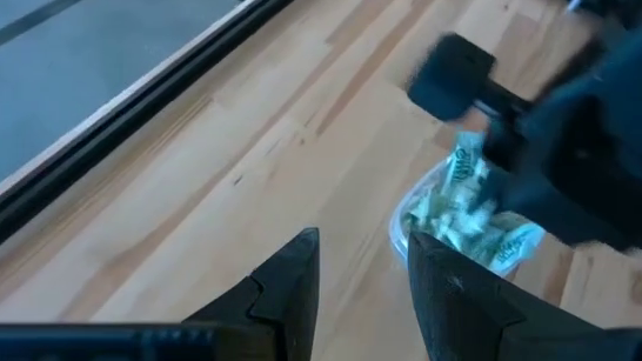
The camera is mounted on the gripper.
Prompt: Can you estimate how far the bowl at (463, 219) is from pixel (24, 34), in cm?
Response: 191.2 cm

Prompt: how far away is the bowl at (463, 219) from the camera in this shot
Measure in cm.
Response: 29.3 cm

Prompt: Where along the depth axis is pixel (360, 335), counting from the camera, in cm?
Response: 29.2 cm

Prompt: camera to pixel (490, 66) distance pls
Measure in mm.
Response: 222 mm

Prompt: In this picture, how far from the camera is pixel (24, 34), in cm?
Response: 155.7 cm

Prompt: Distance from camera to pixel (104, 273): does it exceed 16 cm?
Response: yes

